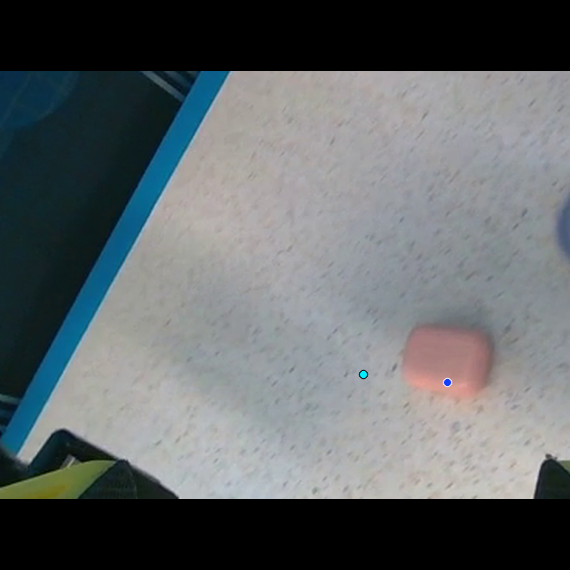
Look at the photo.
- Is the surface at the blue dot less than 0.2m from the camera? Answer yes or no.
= no
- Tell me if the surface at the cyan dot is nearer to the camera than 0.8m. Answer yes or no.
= yes
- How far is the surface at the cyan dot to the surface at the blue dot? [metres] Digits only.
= 0.079
